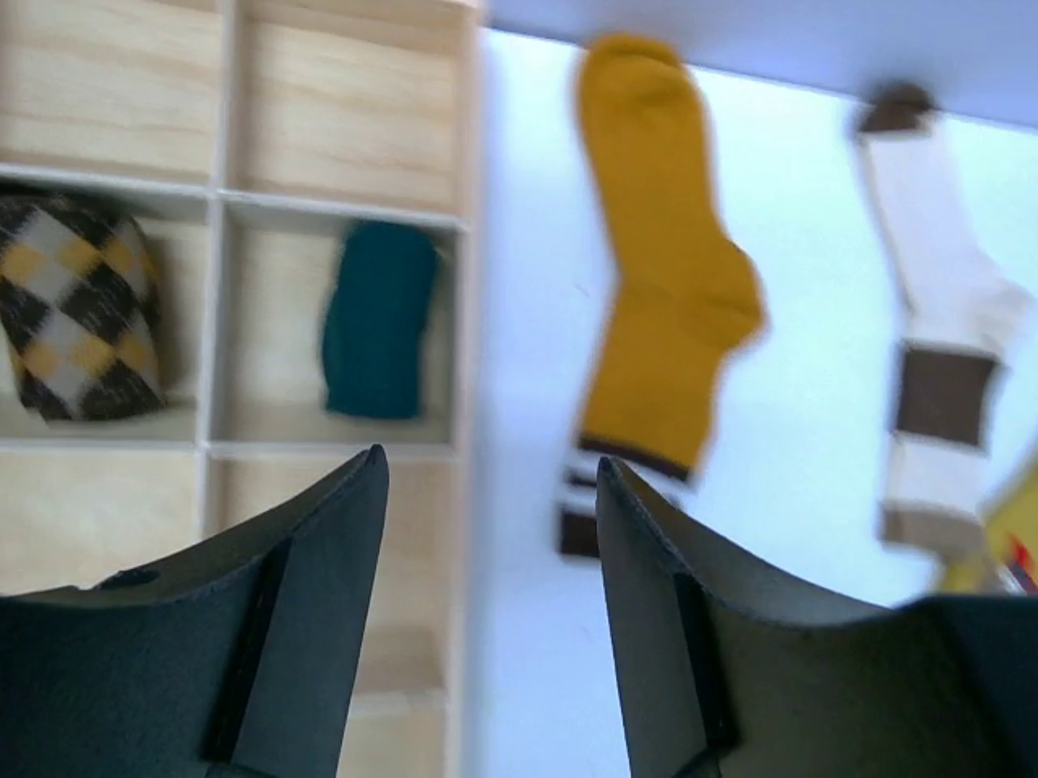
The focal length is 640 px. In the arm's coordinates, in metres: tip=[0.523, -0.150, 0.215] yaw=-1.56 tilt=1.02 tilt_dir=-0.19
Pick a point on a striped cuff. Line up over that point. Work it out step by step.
Striped cuff: at (626, 480)
Spot straight below the gripper: (396, 465)
Offset right in the picture ≈ 0.020 m
Offset up in the picture ≈ -0.002 m
Picture right, in the arm's axes = (cos(yaw), sin(yaw)) = (cos(-1.56), sin(-1.56)) = (0.011, -1.000)
Picture up, in the arm's axes = (-sin(yaw), cos(yaw)) = (1.000, 0.011)
Move = offset right × picture right + offset up × picture up = 0.020 × (0.011, -1.000) + (-0.002) × (1.000, 0.011) = (-0.002, -0.020) m
Target = tip + move = (0.523, -0.150) + (-0.002, -0.020) = (0.521, -0.170) m
Length of the move = √((-0.002)² + (-0.020)²) = 0.02010 m
Lined up before moving (within 0.02 m)? 0.02010 ≥ 0.02, so no
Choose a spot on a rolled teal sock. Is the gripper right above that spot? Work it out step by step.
Rolled teal sock: at (377, 316)
Spot straight below the gripper: (396, 465)
Offset right in the picture ≈ -0.015 m
Offset up in the picture ≈ 0.069 m
Picture right, in the arm's axes = (cos(yaw), sin(yaw)) = (cos(-1.56), sin(-1.56)) = (0.011, -1.000)
Picture up, in the arm's axes = (-sin(yaw), cos(yaw)) = (1.000, 0.011)
Move = offset right × picture right + offset up × picture up = -0.015 × (0.011, -1.000) + 0.069 × (1.000, 0.011) = (0.069, 0.016) m
Target = tip + move = (0.523, -0.150) + (0.069, 0.016) = (0.592, -0.134) m
Length of the move = √(0.069² + 0.016²) = 0.071 m
Lined up (within 0.02 m)? 0.071 ≥ 0.02, so no
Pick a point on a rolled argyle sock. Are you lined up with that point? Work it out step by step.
Rolled argyle sock: at (73, 299)
Spot straight below the gripper: (396, 465)
Offset right in the picture ≈ -0.132 m
Offset up in the picture ≈ 0.062 m
Picture right, in the arm's axes = (cos(yaw), sin(yaw)) = (cos(-1.56), sin(-1.56)) = (0.011, -1.000)
Picture up, in the arm's axes = (-sin(yaw), cos(yaw)) = (1.000, 0.011)
Move = offset right × picture right + offset up × picture up = -0.132 × (0.011, -1.000) + 0.062 × (1.000, 0.011) = (0.061, 0.133) m
Target = tip + move = (0.523, -0.150) + (0.061, 0.133) = (0.584, -0.017) m
Length of the move = √(0.061² + 0.133²) = 0.146 m
Lined up (within 0.02 m)? 0.146 ≥ 0.02, so no
